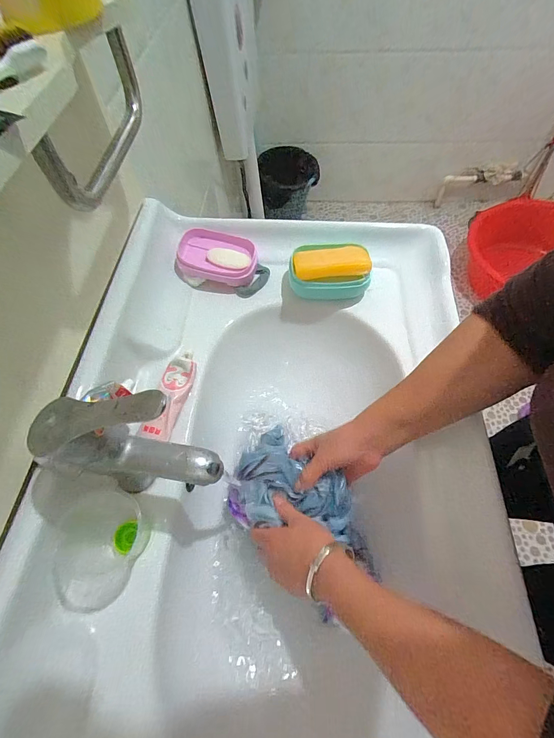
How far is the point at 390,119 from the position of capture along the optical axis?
1321mm

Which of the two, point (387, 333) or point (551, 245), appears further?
point (551, 245)

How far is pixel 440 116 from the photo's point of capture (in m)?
1.324

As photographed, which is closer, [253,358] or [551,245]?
[253,358]

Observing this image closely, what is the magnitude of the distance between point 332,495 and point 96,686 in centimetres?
29.1

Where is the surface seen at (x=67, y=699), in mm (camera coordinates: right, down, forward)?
(-185, 291, 286)

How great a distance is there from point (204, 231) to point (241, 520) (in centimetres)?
43.0

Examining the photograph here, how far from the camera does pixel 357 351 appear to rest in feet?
1.695

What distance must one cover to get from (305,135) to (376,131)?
0.296m

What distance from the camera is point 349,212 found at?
5.351 ft

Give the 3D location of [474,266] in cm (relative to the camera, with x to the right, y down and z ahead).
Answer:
(81.8, -42.4, 134.1)

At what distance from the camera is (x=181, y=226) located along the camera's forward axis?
20.42 inches

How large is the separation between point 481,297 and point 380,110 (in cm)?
84.4

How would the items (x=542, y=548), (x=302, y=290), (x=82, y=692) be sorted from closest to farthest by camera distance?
(x=82, y=692), (x=302, y=290), (x=542, y=548)

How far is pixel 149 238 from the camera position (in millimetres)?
489

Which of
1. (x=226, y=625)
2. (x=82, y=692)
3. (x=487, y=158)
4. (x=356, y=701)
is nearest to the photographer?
(x=82, y=692)

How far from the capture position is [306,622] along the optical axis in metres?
0.394

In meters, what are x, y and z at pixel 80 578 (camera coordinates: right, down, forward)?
(-0.194, 0.207, 0.320)

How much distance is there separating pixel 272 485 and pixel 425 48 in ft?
5.483

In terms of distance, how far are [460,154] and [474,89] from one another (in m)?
0.239

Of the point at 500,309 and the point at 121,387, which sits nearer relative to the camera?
the point at 500,309

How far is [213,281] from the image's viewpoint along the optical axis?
1.633 feet

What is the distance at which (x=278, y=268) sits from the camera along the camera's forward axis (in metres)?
0.528
